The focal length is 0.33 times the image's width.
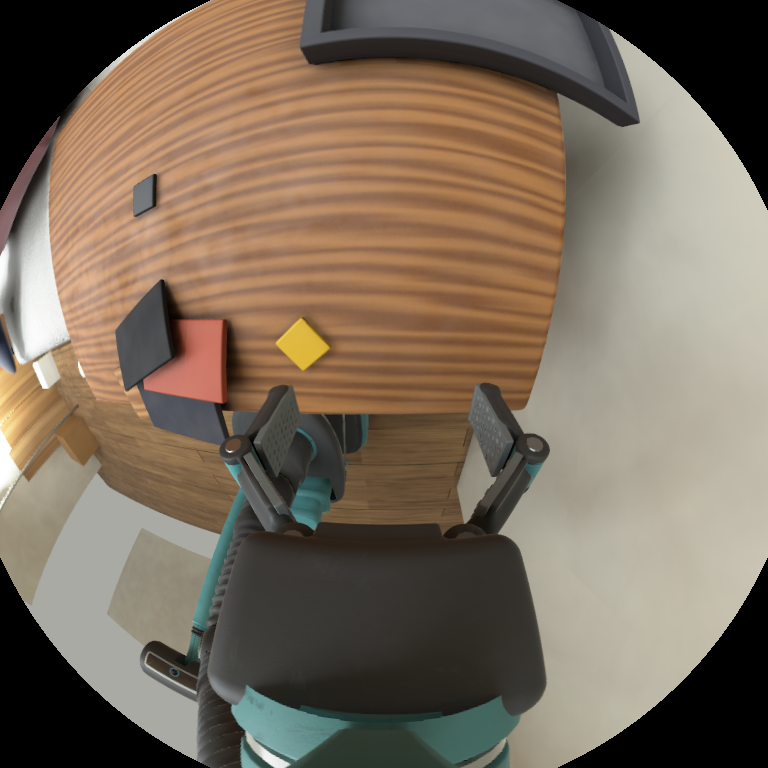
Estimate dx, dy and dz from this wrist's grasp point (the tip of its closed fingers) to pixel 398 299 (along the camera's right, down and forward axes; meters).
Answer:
(0.011, -0.073, 0.046)

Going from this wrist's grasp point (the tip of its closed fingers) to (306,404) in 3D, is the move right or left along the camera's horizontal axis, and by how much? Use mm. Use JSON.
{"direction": "left", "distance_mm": 75}

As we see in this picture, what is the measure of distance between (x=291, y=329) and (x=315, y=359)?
0.105 ft

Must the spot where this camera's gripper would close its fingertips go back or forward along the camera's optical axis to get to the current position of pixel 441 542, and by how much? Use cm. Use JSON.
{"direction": "back", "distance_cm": 8.6}

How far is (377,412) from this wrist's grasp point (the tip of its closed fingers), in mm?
107

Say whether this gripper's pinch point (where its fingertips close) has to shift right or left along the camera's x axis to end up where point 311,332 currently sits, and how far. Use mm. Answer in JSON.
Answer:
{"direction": "left", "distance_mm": 57}

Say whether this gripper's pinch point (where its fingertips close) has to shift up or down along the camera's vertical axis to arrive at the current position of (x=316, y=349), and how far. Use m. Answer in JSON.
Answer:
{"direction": "up", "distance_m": 0.037}

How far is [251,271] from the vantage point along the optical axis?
0.550ft

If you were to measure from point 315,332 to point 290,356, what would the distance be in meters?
0.032

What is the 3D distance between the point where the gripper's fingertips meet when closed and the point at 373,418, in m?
1.032

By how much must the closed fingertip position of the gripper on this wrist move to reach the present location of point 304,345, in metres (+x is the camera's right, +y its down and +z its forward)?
(-0.064, -0.041, 0.060)

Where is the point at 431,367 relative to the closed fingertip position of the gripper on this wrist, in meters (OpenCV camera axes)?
(0.040, -0.024, 0.077)

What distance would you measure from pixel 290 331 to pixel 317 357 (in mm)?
31

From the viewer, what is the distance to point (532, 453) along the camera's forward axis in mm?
83

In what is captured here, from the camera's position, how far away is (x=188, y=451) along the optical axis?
4.545ft

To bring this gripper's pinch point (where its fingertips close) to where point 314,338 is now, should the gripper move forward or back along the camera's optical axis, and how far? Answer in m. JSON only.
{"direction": "forward", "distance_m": 0.057}

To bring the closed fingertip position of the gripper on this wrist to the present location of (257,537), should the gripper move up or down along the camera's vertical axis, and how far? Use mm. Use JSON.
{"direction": "down", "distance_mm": 27}

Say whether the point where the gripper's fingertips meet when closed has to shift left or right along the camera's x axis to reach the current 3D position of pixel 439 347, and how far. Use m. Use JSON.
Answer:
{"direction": "right", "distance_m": 0.045}

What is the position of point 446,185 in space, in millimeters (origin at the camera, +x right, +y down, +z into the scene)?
(43, -137, 134)

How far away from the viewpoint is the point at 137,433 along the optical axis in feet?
4.424
